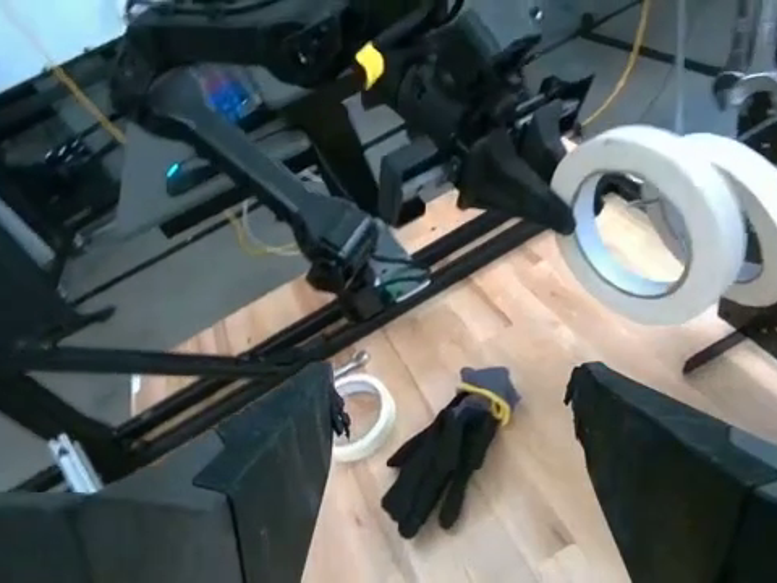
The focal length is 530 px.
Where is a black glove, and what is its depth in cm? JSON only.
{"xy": [437, 460], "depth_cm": 47.3}
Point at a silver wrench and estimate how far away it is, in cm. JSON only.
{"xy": [729, 75], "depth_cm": 30.1}
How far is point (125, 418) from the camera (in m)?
0.71
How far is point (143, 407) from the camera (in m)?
0.72
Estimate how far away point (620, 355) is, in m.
0.54
